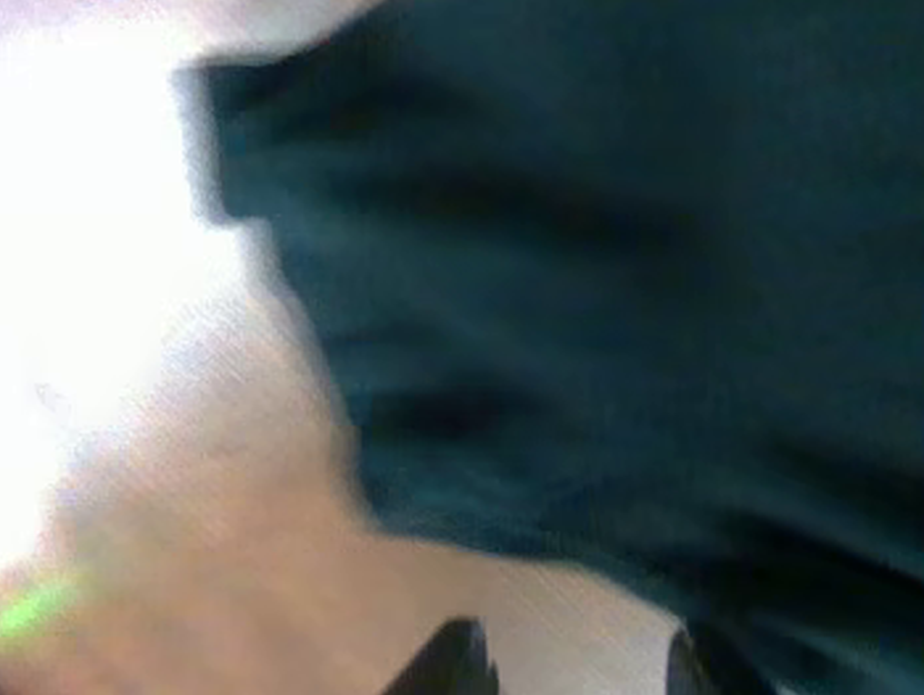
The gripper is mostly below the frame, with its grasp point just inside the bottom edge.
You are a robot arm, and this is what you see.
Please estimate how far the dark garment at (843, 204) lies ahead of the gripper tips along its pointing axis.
Approx. 90 mm

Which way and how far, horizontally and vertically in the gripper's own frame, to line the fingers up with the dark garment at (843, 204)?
Right 51 mm and up 28 mm

